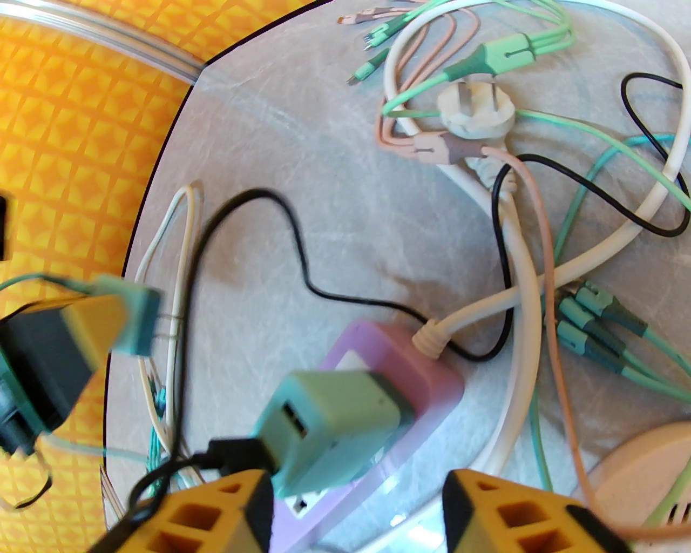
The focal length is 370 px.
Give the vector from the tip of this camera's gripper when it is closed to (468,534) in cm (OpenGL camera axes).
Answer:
(2.5, -0.5, 2.4)

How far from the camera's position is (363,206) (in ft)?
0.640

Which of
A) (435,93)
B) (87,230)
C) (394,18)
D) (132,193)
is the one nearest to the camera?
(435,93)

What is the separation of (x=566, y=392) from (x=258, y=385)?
17.8 cm

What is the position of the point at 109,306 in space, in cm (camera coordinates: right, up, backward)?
(-12.3, -0.5, -15.4)

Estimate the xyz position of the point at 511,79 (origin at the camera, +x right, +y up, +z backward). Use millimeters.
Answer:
(85, 114, -149)

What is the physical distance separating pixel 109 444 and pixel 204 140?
477 mm

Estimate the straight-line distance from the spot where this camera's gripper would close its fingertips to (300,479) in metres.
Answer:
0.019

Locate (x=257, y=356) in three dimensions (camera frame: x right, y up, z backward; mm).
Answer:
(-59, -39, -229)

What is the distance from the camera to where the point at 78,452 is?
0.455m

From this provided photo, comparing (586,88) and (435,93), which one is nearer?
(586,88)

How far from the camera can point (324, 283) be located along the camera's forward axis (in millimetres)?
204

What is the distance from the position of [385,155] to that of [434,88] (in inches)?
2.03

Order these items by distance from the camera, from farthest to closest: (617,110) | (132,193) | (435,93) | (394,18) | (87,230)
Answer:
(132,193)
(87,230)
(394,18)
(435,93)
(617,110)

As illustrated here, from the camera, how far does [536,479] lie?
0.380ft

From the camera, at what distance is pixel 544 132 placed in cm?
13.6

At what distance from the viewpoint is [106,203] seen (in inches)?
17.78

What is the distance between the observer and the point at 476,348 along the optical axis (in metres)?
0.144

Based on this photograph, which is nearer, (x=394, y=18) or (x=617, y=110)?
(x=617, y=110)

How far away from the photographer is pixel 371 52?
217mm

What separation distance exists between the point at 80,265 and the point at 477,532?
0.591m

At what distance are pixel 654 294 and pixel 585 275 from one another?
0.032 metres

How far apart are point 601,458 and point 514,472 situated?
1.49 inches

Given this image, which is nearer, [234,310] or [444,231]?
[444,231]

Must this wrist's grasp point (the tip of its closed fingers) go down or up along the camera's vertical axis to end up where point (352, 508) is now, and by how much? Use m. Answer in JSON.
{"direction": "down", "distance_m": 0.058}

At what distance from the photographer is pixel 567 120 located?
12.7 centimetres

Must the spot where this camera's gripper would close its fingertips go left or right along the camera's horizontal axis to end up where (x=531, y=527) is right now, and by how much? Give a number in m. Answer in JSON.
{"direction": "right", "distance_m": 0.036}
